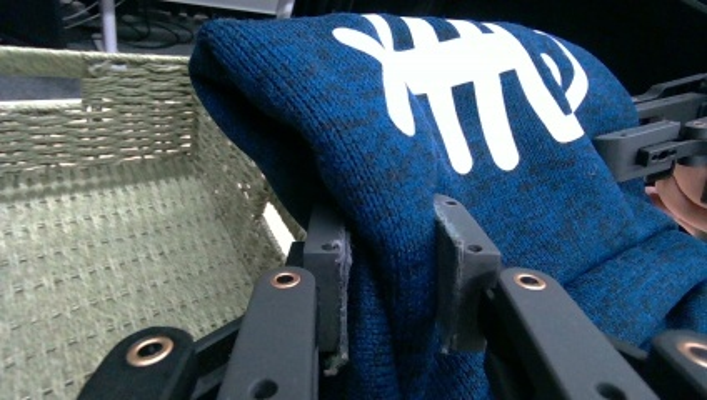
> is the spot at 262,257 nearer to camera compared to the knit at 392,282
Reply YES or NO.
NO
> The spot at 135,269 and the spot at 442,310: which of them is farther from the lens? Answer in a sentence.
Comparing how far the spot at 135,269 and the spot at 442,310 are from the camera, the farther is the spot at 135,269.
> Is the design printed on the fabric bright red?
No, it's white.
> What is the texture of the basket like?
It has a woven texture, like braided cord or straw.
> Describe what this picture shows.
A dark gripper is pinching a piece of blue knitted fabric with a white design, next to a woven basket.
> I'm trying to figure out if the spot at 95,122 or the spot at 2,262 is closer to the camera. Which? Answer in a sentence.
Of the spot at 95,122 and the spot at 2,262, the lower depth value goes to the spot at 2,262.
